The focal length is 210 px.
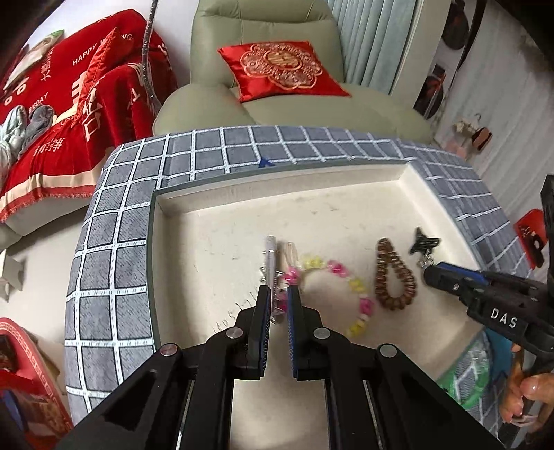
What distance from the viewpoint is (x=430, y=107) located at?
40.69 inches

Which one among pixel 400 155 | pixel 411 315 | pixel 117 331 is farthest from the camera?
pixel 400 155

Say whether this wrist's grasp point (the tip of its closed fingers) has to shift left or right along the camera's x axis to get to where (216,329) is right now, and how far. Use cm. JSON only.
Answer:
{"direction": "left", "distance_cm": 4.2}

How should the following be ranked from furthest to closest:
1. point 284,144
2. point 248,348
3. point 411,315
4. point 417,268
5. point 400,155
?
1. point 400,155
2. point 284,144
3. point 417,268
4. point 411,315
5. point 248,348

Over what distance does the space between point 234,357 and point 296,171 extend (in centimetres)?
16.1

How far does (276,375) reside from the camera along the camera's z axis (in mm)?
118

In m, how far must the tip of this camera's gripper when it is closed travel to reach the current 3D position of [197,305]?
0.06

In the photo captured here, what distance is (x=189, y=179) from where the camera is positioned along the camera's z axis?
0.21m

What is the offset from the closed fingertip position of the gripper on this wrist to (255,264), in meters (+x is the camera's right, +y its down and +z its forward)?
(-0.018, -0.014, 0.031)

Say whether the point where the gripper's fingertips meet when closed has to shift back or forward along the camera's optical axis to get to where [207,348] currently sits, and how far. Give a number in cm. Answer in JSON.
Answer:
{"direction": "back", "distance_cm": 6.4}

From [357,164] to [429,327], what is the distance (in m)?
0.18

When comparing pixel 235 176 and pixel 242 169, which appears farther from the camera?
pixel 242 169

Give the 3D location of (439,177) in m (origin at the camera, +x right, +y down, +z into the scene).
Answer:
(0.281, -0.104, 0.287)

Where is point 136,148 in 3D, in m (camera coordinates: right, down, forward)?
(-0.198, -0.122, 0.230)

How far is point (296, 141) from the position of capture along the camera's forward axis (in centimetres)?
27.1

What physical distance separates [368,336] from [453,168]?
425 mm

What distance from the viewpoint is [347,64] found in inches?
33.85

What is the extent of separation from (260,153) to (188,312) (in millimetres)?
197

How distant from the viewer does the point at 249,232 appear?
0.18 m

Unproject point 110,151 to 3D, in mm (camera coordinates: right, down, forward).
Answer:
(-549, -276, 492)

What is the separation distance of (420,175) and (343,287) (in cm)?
18.3

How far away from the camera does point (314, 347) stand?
0.07 meters

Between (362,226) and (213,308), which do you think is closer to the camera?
(213,308)

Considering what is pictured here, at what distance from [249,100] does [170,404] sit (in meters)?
0.73

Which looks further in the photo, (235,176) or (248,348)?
(235,176)

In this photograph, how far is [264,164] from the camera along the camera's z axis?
0.774 feet

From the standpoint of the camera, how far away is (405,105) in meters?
0.67
